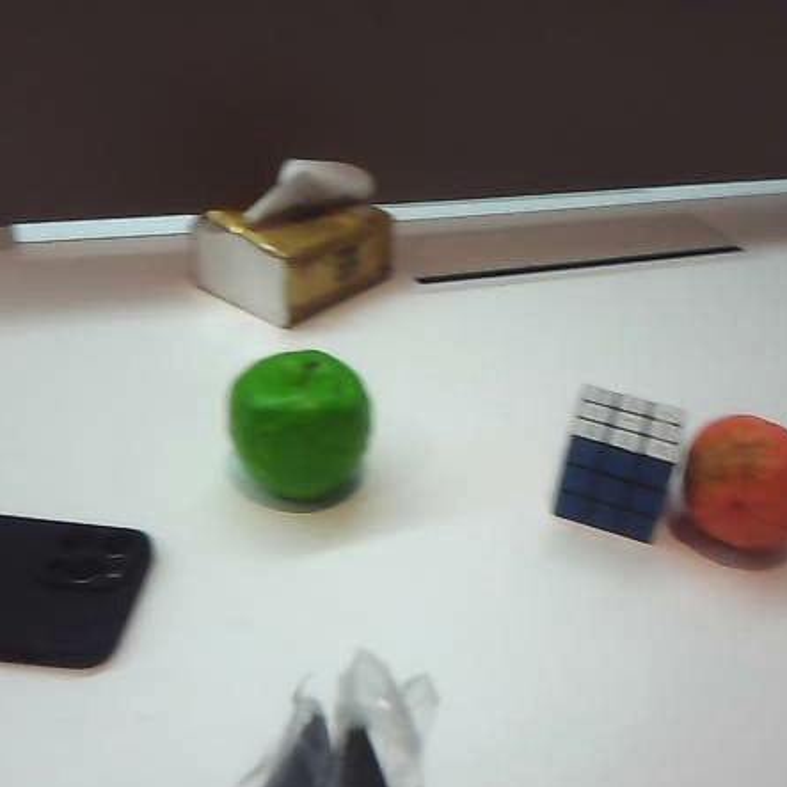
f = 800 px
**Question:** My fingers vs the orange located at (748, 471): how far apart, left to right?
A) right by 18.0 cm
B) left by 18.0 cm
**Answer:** A)

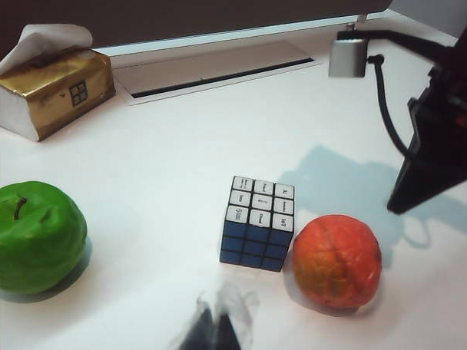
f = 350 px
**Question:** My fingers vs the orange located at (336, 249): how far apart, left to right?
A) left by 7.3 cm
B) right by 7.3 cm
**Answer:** B)

